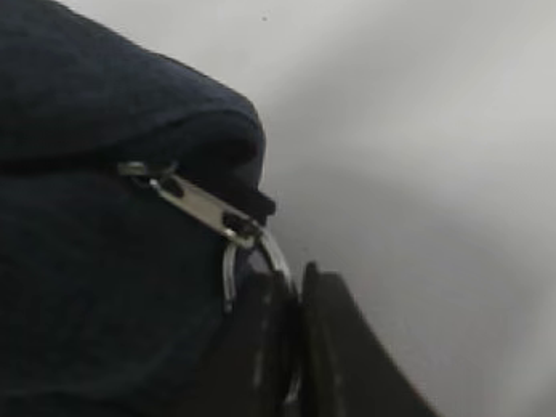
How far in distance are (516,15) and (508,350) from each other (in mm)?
124

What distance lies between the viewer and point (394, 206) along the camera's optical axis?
0.783ft

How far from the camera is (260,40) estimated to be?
317mm

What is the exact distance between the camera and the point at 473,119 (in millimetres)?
245

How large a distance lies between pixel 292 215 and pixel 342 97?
0.162 feet

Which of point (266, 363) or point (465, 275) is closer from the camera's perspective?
point (266, 363)

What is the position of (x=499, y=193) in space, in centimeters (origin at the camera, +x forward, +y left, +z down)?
(22.5, -6.4, -0.4)

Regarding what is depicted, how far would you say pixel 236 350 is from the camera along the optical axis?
9.5cm

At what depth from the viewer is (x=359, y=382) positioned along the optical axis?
0.287ft

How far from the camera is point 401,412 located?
82mm

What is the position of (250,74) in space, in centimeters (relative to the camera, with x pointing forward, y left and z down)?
(30.8, 1.1, -5.3)

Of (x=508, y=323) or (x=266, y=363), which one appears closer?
(x=266, y=363)

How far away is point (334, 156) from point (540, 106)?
6.8 centimetres

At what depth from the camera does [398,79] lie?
27.0 centimetres

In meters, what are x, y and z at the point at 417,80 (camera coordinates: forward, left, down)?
(0.266, -0.048, -0.044)

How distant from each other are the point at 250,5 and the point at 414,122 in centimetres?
11.4

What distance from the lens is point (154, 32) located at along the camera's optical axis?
356 millimetres

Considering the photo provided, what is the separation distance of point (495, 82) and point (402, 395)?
0.608ft

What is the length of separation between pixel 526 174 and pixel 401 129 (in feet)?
0.151

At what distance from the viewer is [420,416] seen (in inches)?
3.19
